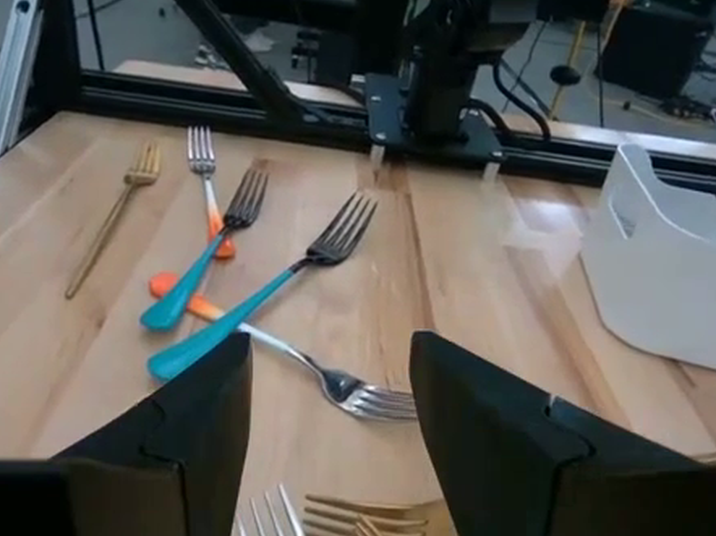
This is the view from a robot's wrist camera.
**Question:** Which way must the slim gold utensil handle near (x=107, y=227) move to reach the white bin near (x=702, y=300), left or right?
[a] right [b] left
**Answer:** [a] right

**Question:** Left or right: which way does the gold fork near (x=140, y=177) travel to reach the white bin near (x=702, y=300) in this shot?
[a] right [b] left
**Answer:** [a] right

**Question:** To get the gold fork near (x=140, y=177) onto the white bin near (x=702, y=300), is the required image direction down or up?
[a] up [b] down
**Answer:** [b] down

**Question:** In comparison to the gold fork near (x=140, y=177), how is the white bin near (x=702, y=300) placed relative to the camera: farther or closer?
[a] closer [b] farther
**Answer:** [a] closer

